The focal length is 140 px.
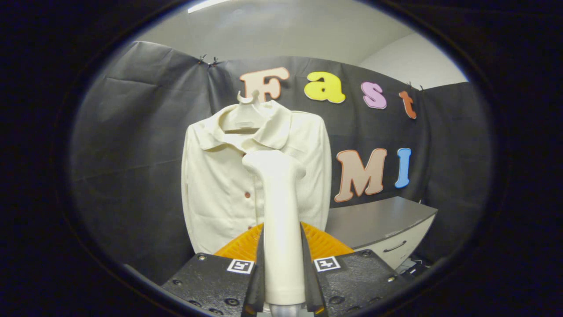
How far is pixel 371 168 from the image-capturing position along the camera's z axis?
0.697 m

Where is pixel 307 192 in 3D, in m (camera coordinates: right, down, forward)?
(0.052, 0.073, 0.316)

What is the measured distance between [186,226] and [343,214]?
0.577 meters

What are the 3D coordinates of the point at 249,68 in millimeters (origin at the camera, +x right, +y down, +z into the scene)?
(-202, -626, 634)

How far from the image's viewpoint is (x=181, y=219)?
413 mm

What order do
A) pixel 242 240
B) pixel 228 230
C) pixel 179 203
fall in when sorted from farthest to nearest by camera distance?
pixel 179 203, pixel 228 230, pixel 242 240

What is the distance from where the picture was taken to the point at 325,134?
35.6 centimetres

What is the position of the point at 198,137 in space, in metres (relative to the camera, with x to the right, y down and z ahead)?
(-0.225, -0.081, 0.324)

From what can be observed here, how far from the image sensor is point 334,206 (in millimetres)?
709

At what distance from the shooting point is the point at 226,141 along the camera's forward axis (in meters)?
0.303

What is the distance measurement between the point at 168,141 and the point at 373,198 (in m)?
1.086

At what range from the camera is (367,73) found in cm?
65.7

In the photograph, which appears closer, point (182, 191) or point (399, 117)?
point (182, 191)

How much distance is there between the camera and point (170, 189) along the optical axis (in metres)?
0.412

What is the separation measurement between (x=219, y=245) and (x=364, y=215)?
20.72 inches

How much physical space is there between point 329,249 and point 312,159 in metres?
0.256

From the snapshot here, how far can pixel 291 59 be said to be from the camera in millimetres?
638

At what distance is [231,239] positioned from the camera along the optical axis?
31.1cm

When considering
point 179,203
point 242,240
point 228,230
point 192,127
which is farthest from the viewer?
point 179,203

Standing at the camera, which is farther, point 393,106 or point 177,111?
point 393,106

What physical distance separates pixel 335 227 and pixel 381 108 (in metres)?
0.811

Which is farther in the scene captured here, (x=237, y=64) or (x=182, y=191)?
(x=237, y=64)

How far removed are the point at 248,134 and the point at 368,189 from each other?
2.374 ft
